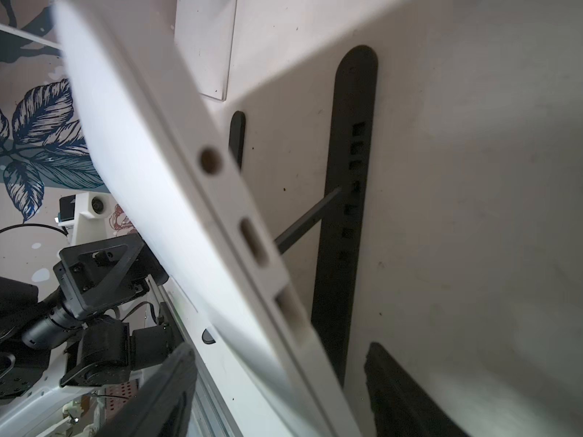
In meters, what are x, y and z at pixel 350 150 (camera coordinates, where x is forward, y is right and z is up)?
(0.155, 0.036, 0.040)

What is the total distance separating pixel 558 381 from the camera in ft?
0.29

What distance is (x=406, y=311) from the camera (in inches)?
5.08

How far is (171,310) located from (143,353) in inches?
3.24

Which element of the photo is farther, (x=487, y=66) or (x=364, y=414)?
(x=364, y=414)

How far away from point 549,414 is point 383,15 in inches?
7.41

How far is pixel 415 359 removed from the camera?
0.409 ft

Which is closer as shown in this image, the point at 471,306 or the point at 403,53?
the point at 471,306

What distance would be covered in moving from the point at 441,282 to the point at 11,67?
2.601ft

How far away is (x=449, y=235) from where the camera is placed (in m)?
0.12

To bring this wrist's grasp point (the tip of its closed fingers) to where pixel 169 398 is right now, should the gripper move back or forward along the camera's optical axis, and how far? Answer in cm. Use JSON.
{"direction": "back", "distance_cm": 2.3}

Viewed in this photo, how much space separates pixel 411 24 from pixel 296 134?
97 mm

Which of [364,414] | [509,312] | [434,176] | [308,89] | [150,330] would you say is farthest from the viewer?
[150,330]

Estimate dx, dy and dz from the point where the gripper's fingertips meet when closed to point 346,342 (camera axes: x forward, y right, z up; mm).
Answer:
(57, 38, -21)

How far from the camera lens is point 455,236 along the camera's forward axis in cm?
11.4

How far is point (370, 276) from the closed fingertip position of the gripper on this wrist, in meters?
0.07

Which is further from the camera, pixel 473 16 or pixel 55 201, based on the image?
pixel 55 201

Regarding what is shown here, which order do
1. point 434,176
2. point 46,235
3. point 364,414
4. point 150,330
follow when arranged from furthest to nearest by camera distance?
point 46,235, point 150,330, point 364,414, point 434,176

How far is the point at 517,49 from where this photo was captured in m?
0.10

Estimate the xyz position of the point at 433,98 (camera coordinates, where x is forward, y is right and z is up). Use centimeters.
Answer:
(12.3, 6.9, 5.5)

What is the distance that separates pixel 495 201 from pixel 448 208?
17 mm

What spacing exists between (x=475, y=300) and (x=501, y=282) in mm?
12

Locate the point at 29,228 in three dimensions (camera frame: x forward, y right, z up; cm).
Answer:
(51.0, -58.2, -2.1)

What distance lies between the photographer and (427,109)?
12.5 centimetres

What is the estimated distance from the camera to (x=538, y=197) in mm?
95

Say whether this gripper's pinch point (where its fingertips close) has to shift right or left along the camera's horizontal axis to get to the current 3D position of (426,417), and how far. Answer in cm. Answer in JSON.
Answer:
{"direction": "right", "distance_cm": 3.8}

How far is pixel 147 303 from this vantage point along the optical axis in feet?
1.72
